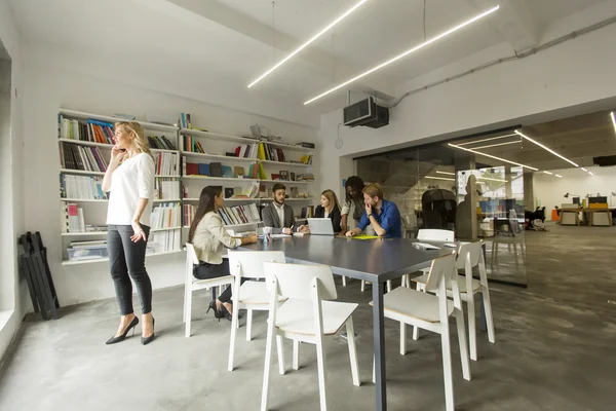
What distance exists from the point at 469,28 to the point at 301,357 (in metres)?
3.94

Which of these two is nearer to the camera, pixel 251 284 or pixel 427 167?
pixel 251 284

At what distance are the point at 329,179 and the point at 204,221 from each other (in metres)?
3.64

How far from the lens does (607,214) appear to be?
38.9 ft

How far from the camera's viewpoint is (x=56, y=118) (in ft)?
10.6

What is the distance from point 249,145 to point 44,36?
2.71 m

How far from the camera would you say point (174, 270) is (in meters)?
4.13

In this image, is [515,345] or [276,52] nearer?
[515,345]

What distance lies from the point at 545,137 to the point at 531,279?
14.2 ft

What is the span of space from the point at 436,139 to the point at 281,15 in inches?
117

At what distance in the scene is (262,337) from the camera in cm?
239

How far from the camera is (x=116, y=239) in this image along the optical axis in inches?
90.0

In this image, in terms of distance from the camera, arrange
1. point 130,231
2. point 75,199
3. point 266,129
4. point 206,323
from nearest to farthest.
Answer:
1. point 130,231
2. point 206,323
3. point 75,199
4. point 266,129

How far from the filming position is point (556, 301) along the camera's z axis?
3168 mm

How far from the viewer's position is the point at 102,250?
10.7 ft

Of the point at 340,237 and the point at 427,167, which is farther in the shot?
the point at 427,167

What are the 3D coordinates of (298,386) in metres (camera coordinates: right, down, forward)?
(-0.06, 1.14, 1.72)

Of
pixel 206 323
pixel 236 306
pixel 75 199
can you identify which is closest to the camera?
pixel 236 306

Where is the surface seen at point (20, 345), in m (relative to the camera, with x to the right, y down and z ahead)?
(-2.40, 1.17, 2.28)

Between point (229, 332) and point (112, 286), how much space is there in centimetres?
217

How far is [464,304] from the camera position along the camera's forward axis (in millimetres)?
3066

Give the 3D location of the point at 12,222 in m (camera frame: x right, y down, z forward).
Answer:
(-2.71, 0.16, 2.51)

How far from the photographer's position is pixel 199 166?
4.23 m
